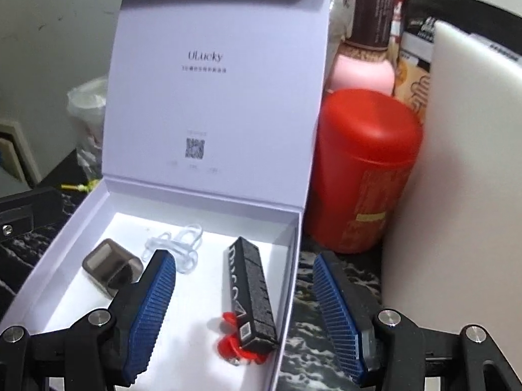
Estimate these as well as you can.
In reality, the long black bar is 0.031m wide.
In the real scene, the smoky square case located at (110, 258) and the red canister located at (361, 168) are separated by 0.239m, point to point.
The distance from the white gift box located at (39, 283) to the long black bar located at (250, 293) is 0.196m.
